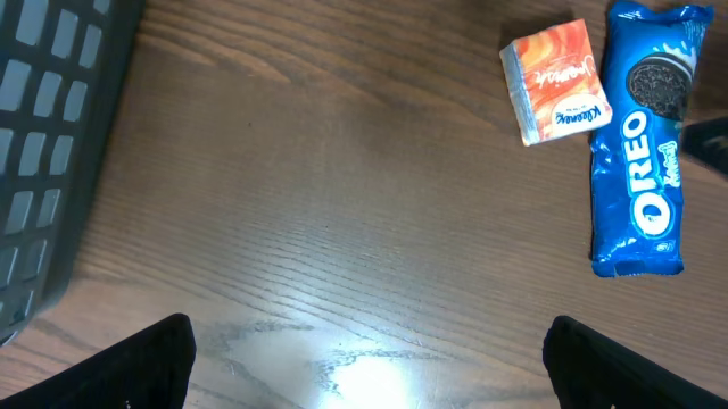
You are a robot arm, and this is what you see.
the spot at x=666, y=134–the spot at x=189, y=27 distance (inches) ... 14
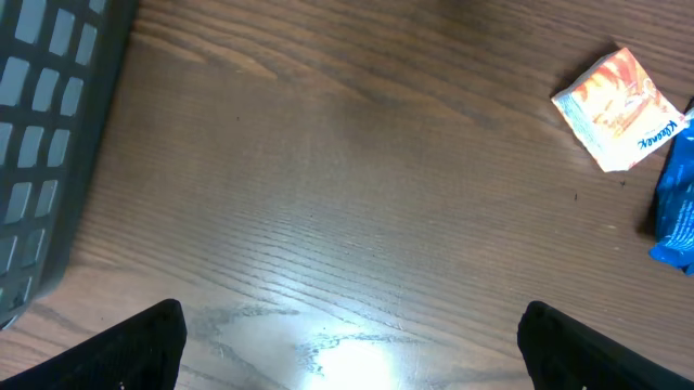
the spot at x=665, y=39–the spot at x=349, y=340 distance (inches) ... 14
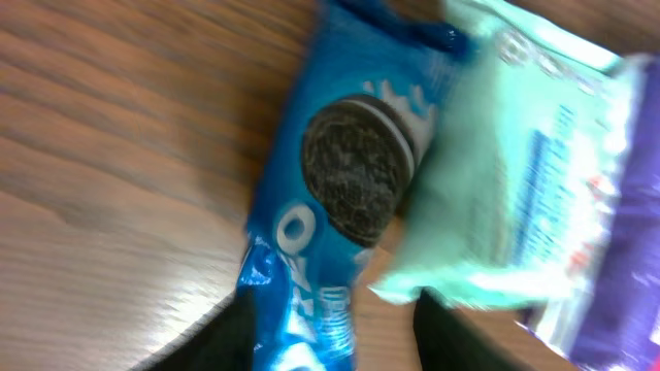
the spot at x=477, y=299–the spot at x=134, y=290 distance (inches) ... 5
